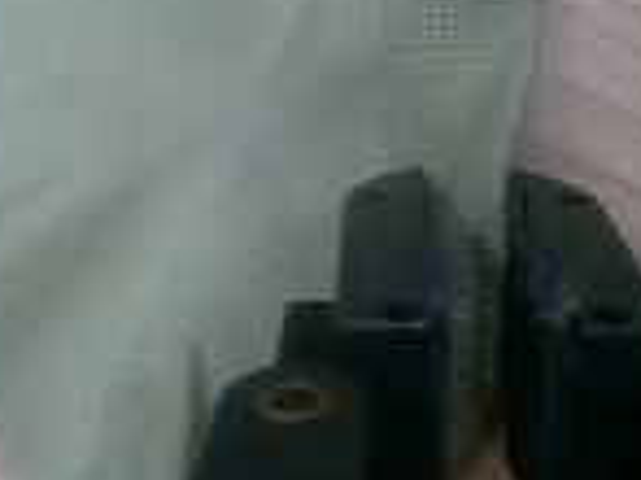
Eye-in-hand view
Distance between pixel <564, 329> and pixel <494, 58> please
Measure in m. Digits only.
0.038
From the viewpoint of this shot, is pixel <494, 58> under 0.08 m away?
no
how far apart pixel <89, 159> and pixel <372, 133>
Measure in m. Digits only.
0.040
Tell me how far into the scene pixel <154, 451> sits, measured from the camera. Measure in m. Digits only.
0.091
